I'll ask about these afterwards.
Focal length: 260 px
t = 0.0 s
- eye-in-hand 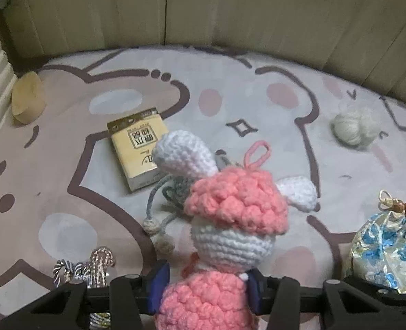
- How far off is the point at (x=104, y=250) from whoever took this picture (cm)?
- 18.4 cm
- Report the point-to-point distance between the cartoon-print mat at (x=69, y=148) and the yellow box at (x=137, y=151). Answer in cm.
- 9.3 cm
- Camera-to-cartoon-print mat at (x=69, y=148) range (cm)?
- 25.6 cm
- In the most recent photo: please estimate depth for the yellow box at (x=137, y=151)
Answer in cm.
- 22.9 cm
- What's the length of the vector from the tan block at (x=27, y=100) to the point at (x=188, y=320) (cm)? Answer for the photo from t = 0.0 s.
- 32.2 cm
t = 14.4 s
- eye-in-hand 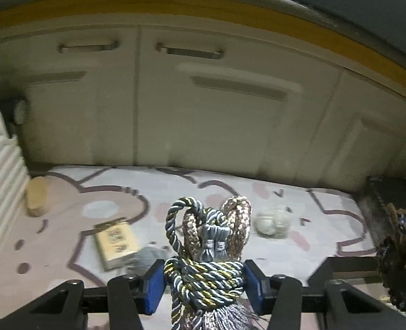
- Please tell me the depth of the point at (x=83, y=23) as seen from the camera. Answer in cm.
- 32.6 cm
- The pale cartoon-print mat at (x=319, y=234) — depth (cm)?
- 46.5 cm
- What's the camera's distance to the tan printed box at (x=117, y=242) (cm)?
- 35.0 cm
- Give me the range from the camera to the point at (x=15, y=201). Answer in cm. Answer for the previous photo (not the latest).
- 21.9 cm
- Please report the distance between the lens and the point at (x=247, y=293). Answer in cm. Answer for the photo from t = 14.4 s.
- 11.8 cm
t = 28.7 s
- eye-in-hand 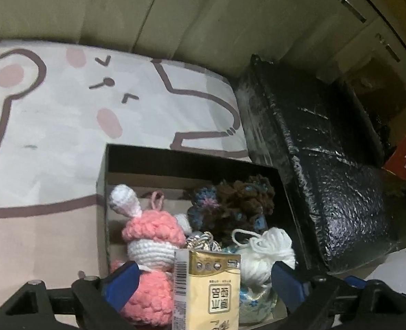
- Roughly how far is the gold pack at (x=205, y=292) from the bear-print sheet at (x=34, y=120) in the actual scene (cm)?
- 26.6 cm
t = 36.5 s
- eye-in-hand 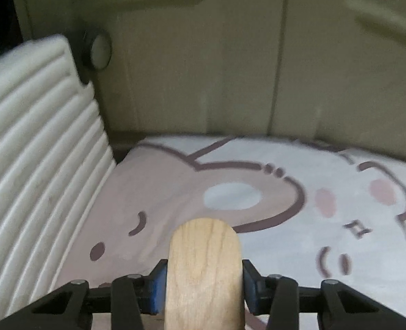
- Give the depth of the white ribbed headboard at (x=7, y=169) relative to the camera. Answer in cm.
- 16.5 cm
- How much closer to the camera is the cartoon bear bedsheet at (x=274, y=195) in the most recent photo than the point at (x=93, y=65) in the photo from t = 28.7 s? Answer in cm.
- 4.5 cm
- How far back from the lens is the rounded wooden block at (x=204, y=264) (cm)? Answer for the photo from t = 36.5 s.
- 12.7 cm
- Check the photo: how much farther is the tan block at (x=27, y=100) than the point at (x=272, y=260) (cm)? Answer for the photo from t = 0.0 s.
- 5.5 cm
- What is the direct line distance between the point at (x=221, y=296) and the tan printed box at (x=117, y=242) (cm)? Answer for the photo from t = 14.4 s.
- 27.3 cm
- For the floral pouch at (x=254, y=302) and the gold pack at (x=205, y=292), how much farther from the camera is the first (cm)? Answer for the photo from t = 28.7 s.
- 5.6 cm
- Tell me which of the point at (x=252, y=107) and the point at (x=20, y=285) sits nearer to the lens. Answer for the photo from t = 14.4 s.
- the point at (x=20, y=285)
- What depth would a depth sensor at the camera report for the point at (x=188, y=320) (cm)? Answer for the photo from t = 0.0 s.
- 9.7 cm
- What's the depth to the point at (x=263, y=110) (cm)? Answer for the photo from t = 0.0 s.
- 31.3 cm
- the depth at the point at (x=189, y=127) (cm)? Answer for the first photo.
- 28.3 cm
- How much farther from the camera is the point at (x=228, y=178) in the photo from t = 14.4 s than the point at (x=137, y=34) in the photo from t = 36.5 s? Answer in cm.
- 24.1 cm
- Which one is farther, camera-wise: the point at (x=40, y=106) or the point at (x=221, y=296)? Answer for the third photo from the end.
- the point at (x=40, y=106)
